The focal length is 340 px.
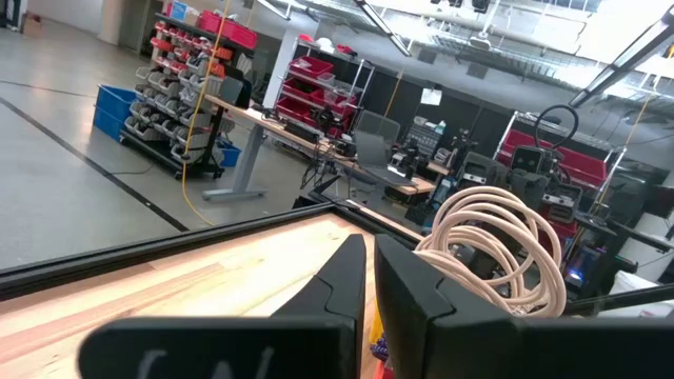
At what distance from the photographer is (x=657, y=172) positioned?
12.217 feet

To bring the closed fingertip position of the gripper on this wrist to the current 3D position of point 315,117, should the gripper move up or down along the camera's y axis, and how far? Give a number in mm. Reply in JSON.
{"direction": "up", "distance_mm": 644}

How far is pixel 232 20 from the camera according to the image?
107.93 inches

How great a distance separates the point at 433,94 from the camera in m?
4.750

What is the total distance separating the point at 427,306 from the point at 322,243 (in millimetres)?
595

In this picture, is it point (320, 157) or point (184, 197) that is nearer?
point (320, 157)

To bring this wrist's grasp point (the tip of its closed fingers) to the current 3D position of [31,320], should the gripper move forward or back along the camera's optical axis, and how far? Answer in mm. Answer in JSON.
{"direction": "forward", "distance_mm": 171}

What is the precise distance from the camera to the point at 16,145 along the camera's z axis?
2.433 meters

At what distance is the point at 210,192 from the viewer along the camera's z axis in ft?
9.492

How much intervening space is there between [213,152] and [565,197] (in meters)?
3.210

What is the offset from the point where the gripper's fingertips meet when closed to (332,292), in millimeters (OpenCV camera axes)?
(-12, 1, -41)

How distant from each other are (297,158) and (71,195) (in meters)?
3.427

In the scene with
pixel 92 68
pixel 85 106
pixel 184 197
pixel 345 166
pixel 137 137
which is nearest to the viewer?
pixel 345 166

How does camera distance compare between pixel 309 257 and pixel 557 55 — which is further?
pixel 557 55

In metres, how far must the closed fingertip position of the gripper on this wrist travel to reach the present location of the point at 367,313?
0.398

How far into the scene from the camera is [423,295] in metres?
0.067

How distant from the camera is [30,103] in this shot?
10.939ft

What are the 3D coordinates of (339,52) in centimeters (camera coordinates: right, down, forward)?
(-0.3, -199.6, 482.7)

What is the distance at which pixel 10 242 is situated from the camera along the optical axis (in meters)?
1.543

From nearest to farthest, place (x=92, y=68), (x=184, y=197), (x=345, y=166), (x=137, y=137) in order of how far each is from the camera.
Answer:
1. (x=345, y=166)
2. (x=184, y=197)
3. (x=137, y=137)
4. (x=92, y=68)

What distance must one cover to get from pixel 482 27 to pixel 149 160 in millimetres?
4202

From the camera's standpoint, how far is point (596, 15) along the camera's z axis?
149.62 inches

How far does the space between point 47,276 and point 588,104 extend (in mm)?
5371

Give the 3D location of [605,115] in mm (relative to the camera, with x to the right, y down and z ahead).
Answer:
(3304, -965, 4200)

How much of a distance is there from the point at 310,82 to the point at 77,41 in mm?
5044

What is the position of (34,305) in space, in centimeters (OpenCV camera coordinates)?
(-26.7, 9.9, 29.4)

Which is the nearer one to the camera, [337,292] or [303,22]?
[337,292]
